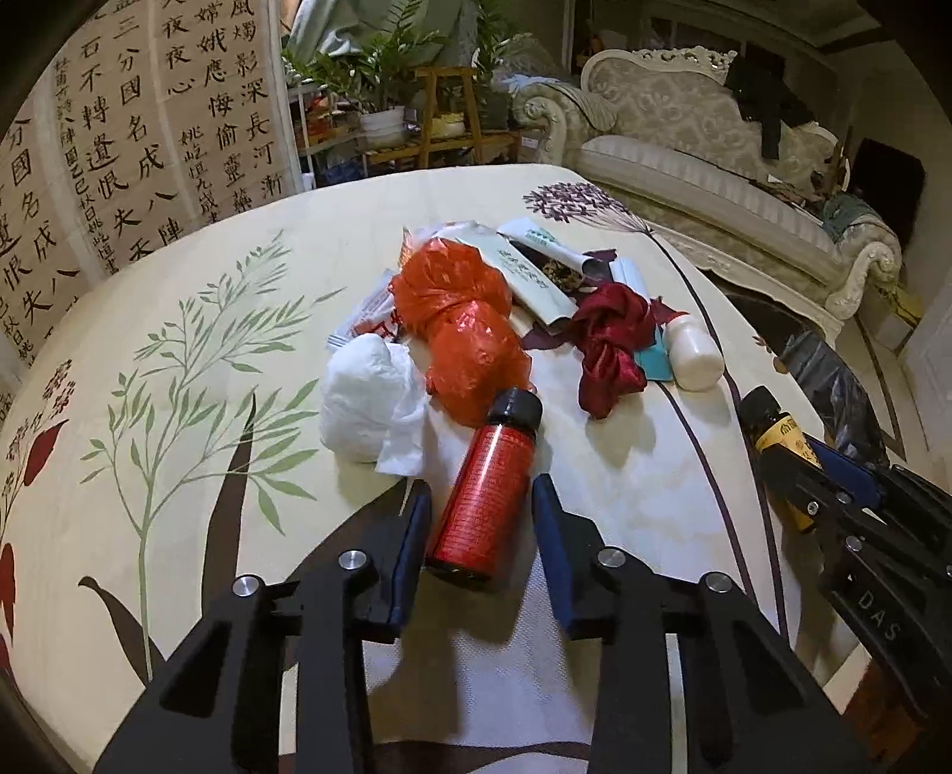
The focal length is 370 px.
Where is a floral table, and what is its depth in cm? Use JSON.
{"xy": [179, 417], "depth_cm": 14.6}
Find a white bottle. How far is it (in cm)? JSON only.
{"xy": [694, 352], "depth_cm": 14.4}
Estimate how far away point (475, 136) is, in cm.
101.4
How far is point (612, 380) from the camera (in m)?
0.137
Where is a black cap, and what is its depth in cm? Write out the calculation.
Location: (516, 408)
Edge pixels: (493, 402), (542, 414)
Span in the image = sqrt((542 - 493)^2 + (414 - 402)^2) = 50 px
Physical span ≈ 1.8 cm
Depth = focal length * physical span / span in the image = 370 * 1.8 / 50 = 13.3 cm
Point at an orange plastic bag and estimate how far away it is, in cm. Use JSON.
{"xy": [459, 322], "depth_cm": 14.0}
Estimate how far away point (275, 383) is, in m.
0.161
